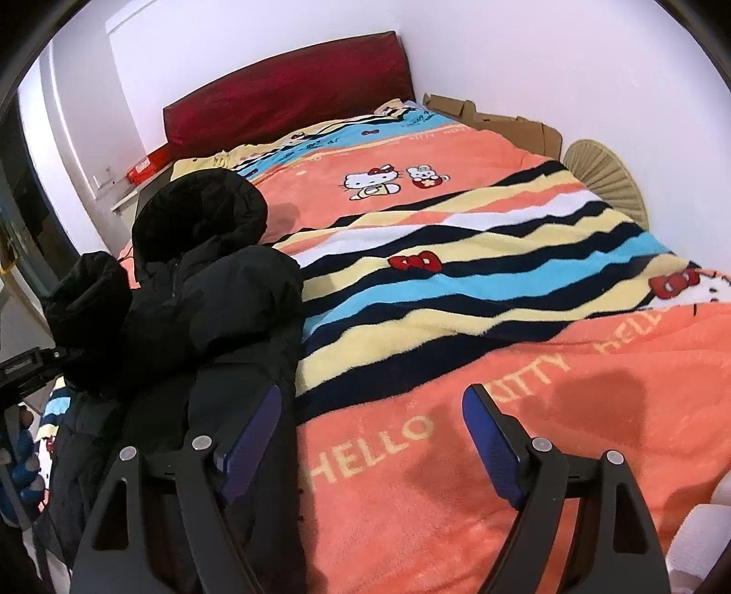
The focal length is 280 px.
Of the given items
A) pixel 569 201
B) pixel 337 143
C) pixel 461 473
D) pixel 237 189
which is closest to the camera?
pixel 461 473

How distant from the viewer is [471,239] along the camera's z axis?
382mm

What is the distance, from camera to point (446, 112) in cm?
101.5

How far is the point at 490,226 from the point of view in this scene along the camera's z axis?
1.278ft

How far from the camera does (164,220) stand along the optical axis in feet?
1.518

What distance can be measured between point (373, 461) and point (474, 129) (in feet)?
3.238

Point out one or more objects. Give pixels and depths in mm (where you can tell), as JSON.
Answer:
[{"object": "striped Hello Kitty bedspread", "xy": [457, 293], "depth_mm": 311}, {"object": "red headboard", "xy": [293, 92], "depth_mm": 1154}, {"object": "lifted sleeve", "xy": [92, 302]}, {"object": "jacket", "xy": [219, 320], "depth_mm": 272}, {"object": "woven fan", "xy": [603, 174]}]

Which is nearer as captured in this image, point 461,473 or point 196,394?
point 461,473

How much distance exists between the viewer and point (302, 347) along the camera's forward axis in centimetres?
29.9

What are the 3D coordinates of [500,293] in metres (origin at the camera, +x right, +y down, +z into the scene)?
(0.153, -0.021, 0.310)

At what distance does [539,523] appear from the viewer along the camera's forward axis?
41mm

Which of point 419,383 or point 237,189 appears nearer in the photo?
point 419,383

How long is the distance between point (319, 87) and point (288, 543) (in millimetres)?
1733

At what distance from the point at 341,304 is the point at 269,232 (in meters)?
0.318

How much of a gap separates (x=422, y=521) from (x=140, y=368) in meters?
0.310

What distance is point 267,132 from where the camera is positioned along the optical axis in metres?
1.271

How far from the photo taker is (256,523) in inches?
5.39

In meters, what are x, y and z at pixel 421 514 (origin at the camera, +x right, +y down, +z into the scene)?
(0.034, 0.135, 0.150)
